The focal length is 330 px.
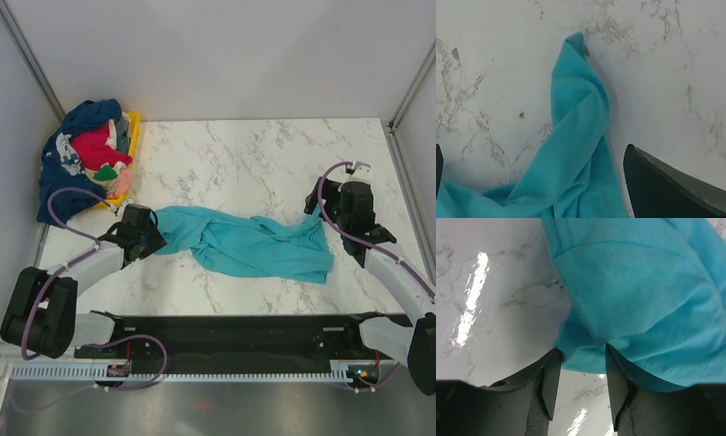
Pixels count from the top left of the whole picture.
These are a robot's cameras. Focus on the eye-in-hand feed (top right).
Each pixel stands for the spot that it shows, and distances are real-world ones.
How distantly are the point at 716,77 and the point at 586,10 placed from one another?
0.122 metres

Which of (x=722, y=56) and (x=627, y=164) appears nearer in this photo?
(x=627, y=164)

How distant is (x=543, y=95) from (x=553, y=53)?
1.57 inches

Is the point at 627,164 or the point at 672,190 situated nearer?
the point at 672,190

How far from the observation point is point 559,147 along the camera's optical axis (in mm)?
244

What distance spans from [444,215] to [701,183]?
0.207 metres

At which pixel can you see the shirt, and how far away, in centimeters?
(579, 151), 25.0 centimeters

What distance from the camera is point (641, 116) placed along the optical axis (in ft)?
0.900

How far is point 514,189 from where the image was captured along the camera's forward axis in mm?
250

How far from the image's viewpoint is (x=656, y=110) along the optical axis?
273 mm

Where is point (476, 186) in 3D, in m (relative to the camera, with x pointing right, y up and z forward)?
(-0.094, -0.070, 0.283)

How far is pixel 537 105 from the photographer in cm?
28.8

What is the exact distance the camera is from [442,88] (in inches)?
12.02

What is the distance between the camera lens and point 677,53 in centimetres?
27.9

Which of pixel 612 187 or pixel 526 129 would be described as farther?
pixel 526 129

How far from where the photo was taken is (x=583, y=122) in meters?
0.258

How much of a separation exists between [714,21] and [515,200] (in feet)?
0.702

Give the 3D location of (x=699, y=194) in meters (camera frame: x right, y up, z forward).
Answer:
(0.032, -0.024, 0.095)
